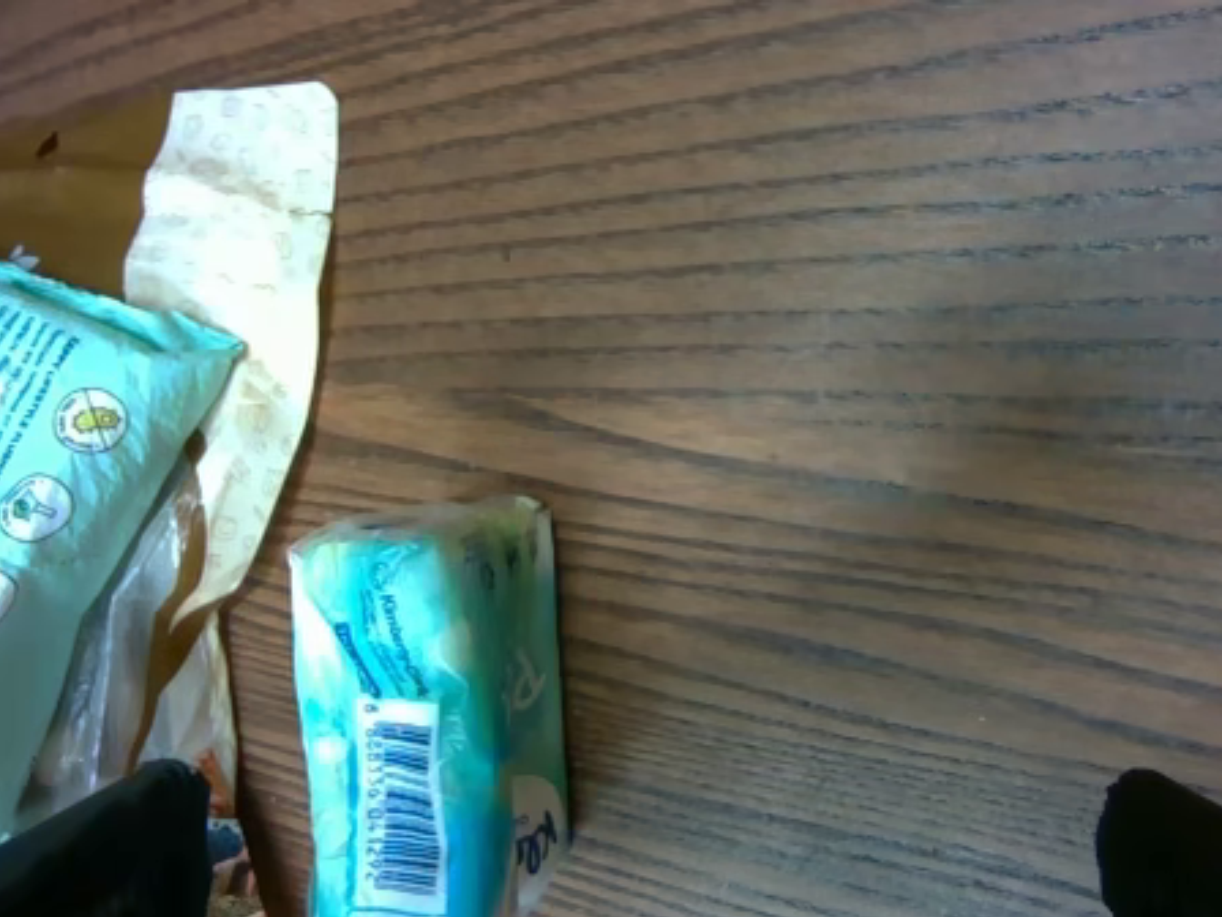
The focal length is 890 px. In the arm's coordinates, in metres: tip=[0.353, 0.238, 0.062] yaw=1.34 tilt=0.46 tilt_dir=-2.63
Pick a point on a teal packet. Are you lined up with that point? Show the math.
Teal packet: at (421, 585)
Going straight down, the gripper lands at: (800, 645)
Gap right in the picture ≈ -0.047 m
Gap up in the picture ≈ 0.017 m
Picture right, in the arm's axes = (cos(yaw), sin(yaw)) = (cos(1.34), sin(1.34)) = (0.229, 0.973)
Picture up, in the arm's axes = (-sin(yaw), cos(yaw)) = (-0.973, 0.229)
Move = gap right × picture right + gap up × picture up = -0.047 × (0.229, 0.973) + 0.017 × (-0.973, 0.229) = (-0.027, -0.042) m
Target = tip + move = (0.353, 0.238) + (-0.027, -0.042) = (0.326, 0.196) m
Distance to move = √((-0.027)² + (-0.042)²) = 0.050 m
Lined up (within 0.02 m)? 0.050 ≥ 0.02, so no
